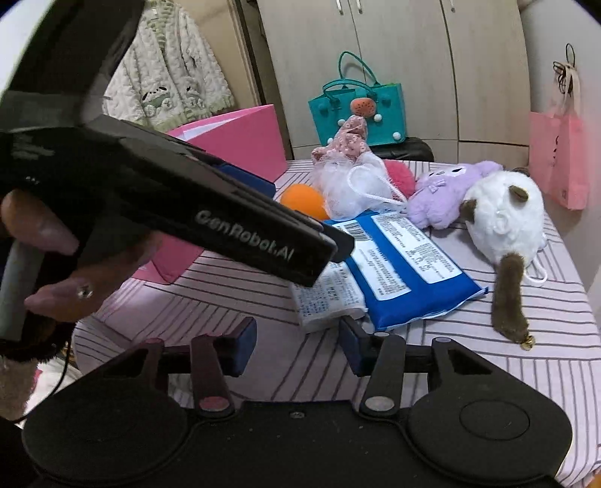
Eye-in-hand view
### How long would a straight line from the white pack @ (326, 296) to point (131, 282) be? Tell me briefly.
I get 8.6 inches.

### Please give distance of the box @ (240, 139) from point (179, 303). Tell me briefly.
My estimate is 8.8 inches.

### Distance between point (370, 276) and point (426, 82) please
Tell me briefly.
Best guess: 40.5 inches.

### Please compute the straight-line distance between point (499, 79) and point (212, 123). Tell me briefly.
Somewhere around 41.8 inches.

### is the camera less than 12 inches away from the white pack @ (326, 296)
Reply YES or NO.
YES

